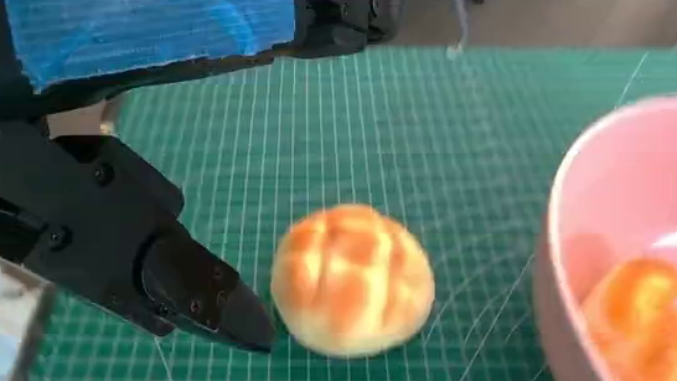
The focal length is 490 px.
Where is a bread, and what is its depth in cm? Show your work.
Location: (352, 276)
Edges: (277, 306), (425, 256)
Size in the image = √((425 − 277)² + (306 − 256)²) = 156 px
Physical size ≈ 7.5 cm
Depth = focal length × physical size / size in the image = 490 × 7.5 / 156 = 23.6 cm
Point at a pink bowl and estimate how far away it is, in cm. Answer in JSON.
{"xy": [623, 197], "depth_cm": 24.5}
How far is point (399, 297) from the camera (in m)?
0.220
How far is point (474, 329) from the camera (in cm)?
25.0
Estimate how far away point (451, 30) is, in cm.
146.3
